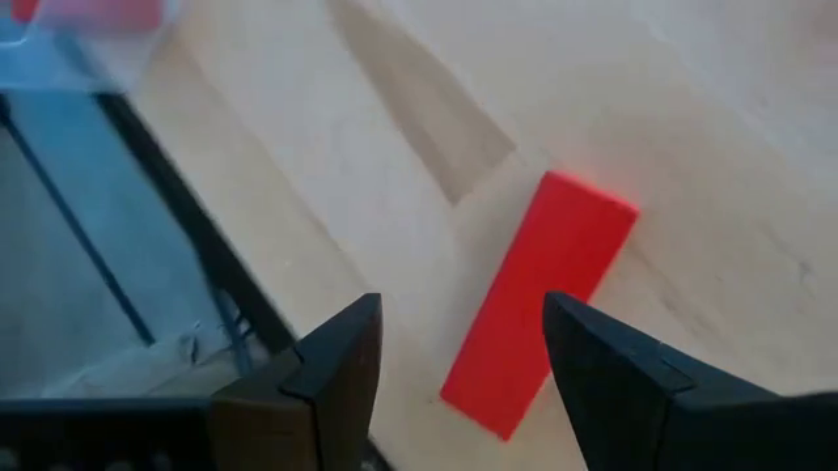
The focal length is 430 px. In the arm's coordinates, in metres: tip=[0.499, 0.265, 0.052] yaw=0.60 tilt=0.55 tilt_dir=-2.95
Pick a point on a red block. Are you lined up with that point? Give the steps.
Red block: pixel (578, 223)
Spot straight below the gripper: (508, 281)
Gap right in the picture ≈ 0.019 m
Gap up in the picture ≈ 0.019 m
Picture right, in the arm's axes = (cos(yaw), sin(yaw)) = (cos(0.60), sin(0.60)) = (0.825, 0.565)
Picture up, in the arm's axes = (-sin(yaw), cos(yaw)) = (-0.565, 0.825)
Move = gap right * picture right + gap up * picture up = 0.019 * (0.825, 0.565) + 0.019 * (-0.565, 0.825) = (0.005, 0.026) m
Goal = tip + move = (0.499, 0.265) + (0.005, 0.026) = (0.504, 0.291) m
Distance to move = sqrt(0.005^2 + 0.026^2) = 0.026 m
Lined up (within 0.02 m)? 0.026 >= 0.02, so no
